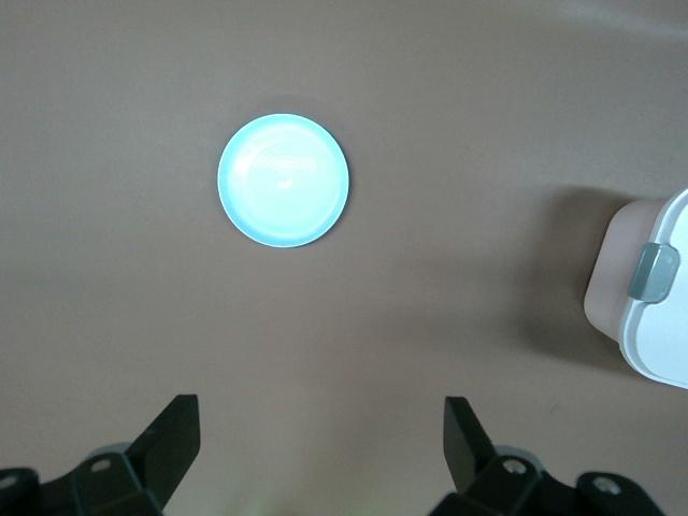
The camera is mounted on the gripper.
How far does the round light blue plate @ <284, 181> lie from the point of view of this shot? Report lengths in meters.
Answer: About 0.595 meters.
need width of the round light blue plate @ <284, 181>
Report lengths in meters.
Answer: About 0.185 meters.
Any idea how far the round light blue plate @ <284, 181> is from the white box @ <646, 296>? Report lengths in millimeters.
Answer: About 468 millimeters.
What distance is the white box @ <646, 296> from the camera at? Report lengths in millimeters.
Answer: About 456 millimeters.
